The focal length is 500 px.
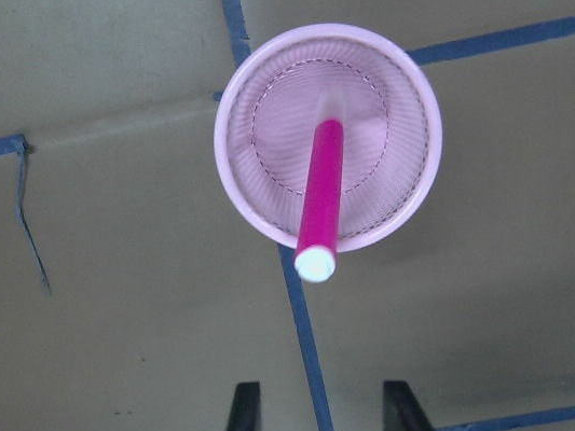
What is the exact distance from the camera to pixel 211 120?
296mm

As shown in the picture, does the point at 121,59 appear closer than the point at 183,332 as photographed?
Yes

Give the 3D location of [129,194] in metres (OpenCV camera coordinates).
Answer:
(-0.096, -0.013, 0.308)

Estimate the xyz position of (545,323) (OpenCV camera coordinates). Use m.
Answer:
(0.164, 0.069, 0.317)

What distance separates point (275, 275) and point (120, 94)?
143 millimetres

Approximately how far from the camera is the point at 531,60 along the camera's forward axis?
0.931 ft

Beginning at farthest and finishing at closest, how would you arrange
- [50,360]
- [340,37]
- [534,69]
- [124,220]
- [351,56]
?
1. [50,360]
2. [124,220]
3. [534,69]
4. [351,56]
5. [340,37]

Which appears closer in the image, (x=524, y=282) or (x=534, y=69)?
(x=534, y=69)

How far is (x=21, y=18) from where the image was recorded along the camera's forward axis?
0.287m

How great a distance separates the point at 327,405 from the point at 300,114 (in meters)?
0.193

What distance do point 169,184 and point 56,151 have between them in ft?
0.232

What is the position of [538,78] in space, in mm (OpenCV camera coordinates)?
(142, -77, 285)

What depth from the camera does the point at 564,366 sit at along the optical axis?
0.323 meters

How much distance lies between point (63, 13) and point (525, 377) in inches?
14.21

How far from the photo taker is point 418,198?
0.672 feet

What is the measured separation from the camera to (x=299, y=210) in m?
0.258

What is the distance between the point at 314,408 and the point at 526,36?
0.263 metres

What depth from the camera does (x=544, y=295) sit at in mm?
313

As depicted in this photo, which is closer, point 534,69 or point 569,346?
point 534,69

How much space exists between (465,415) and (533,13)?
0.826ft

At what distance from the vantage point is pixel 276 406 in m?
0.336

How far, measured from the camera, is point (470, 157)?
0.971ft

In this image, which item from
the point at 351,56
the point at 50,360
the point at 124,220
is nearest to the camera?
the point at 351,56
